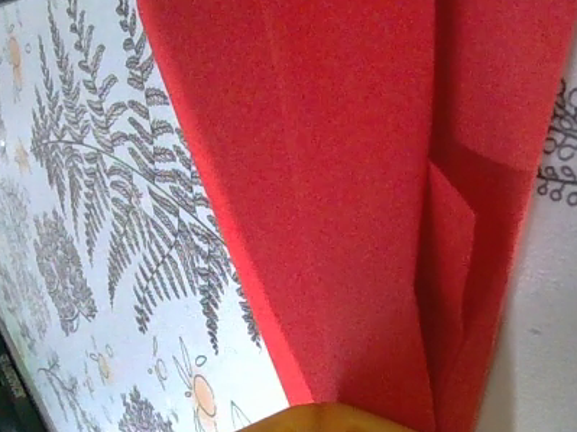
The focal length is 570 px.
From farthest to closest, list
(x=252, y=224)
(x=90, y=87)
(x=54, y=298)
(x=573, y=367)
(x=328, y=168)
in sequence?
(x=54, y=298)
(x=90, y=87)
(x=252, y=224)
(x=328, y=168)
(x=573, y=367)

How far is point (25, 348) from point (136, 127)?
9.51 inches

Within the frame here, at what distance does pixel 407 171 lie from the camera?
0.070 m

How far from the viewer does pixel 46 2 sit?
0.576 ft

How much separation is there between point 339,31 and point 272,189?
0.030 m

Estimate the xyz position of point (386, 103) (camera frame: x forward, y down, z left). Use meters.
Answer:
(0.071, -0.014, -0.012)

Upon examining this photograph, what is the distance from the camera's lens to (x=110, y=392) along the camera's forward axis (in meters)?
0.203

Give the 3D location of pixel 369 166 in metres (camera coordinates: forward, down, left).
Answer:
(0.075, -0.007, -0.011)

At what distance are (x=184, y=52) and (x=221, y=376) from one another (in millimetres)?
70

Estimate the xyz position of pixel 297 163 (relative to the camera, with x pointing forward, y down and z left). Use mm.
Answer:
(86, -8, -1)

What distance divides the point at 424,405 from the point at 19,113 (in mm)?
208

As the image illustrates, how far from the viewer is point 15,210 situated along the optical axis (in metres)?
0.273

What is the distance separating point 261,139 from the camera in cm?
9.4

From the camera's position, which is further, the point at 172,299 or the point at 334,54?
the point at 172,299

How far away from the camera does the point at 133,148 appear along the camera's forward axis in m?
0.143

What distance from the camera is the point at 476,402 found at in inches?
2.77

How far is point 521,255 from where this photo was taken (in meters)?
0.061

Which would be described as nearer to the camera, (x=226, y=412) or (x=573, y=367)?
(x=573, y=367)

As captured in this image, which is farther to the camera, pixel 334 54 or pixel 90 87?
pixel 90 87

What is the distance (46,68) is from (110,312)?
0.083 metres

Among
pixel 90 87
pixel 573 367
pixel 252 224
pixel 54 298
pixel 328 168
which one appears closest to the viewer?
pixel 573 367

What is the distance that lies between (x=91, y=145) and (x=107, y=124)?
0.63 inches

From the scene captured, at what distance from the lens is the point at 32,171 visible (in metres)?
0.230
